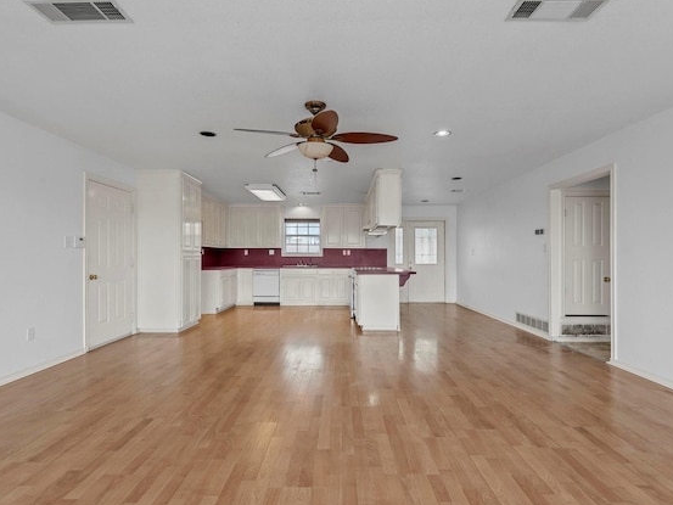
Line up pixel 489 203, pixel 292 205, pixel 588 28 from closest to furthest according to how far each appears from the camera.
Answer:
pixel 588 28
pixel 489 203
pixel 292 205

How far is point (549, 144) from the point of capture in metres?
4.37

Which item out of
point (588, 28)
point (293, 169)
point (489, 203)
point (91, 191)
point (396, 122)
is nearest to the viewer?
point (588, 28)

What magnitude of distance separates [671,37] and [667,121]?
1519 mm

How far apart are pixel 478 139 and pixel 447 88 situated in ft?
4.80

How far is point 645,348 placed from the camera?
358cm

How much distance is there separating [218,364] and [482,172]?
4.71m

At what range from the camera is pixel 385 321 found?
18.9 feet

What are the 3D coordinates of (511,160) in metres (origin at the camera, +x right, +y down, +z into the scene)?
(2.43, -1.28, 5.07)

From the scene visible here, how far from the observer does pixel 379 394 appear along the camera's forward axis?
10.2 feet

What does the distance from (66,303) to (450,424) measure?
427cm

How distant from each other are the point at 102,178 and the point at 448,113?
4353 millimetres

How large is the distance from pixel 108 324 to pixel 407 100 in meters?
4.74

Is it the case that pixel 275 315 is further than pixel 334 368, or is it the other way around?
pixel 275 315

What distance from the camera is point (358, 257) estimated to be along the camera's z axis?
9.25m

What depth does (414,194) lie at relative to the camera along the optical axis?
7.65 meters

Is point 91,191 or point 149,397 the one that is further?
point 91,191

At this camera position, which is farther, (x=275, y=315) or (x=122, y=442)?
(x=275, y=315)

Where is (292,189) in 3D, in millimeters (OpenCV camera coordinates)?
(-854, -1239, 7185)

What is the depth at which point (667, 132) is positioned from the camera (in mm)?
3362

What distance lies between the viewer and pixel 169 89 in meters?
2.92

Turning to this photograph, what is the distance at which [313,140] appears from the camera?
3.13 metres

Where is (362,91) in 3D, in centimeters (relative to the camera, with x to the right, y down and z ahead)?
(21, -129, 295)
